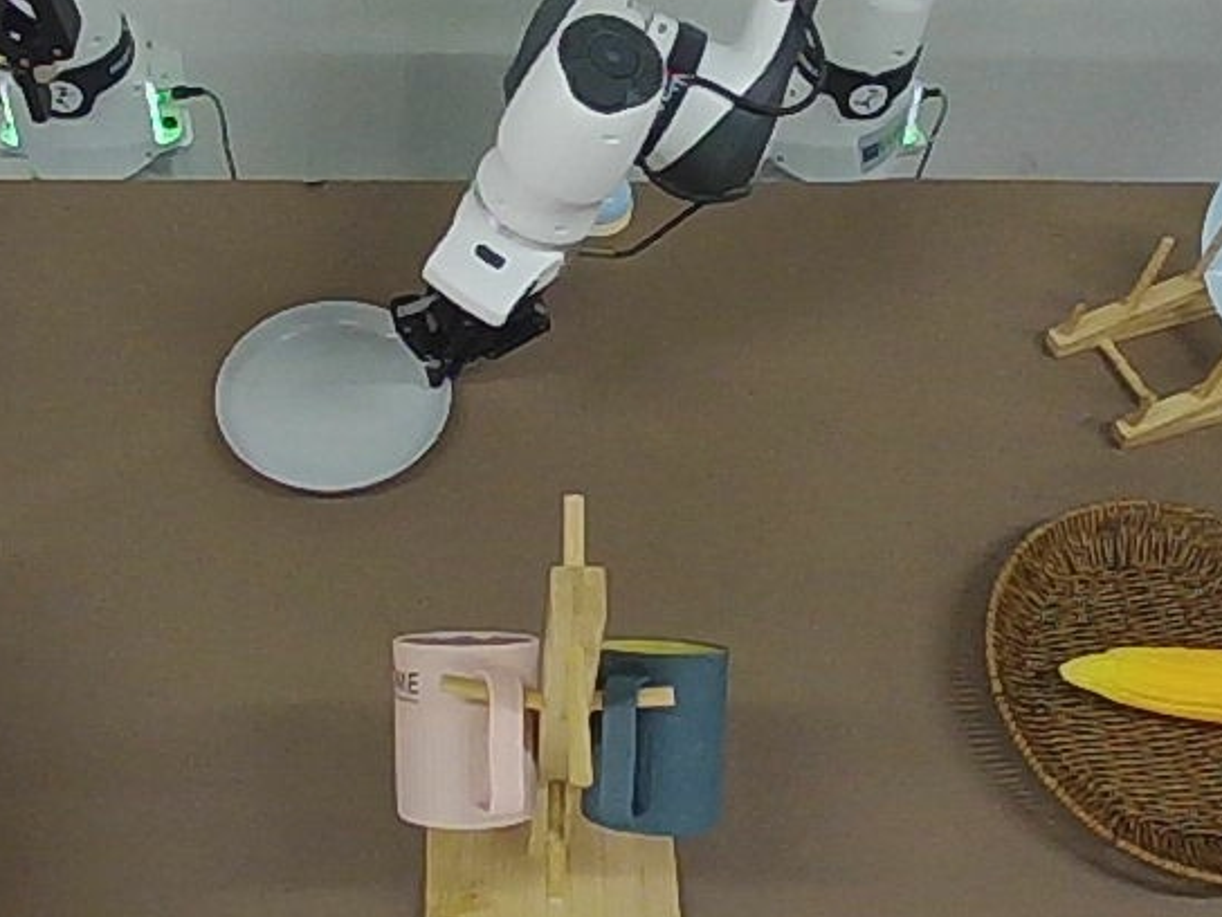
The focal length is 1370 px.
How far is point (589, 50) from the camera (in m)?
0.83
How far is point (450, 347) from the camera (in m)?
1.06
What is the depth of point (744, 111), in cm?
91.1
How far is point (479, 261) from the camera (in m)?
0.92
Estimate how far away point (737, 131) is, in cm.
91.1
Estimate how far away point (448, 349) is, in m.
1.06
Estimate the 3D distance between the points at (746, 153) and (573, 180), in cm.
13.4
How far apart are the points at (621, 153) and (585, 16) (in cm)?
8.6
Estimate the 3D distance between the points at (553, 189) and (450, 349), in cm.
21.5
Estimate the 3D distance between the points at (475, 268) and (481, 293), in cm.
1.8
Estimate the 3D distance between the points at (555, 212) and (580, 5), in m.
0.14
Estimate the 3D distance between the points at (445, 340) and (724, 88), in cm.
28.3
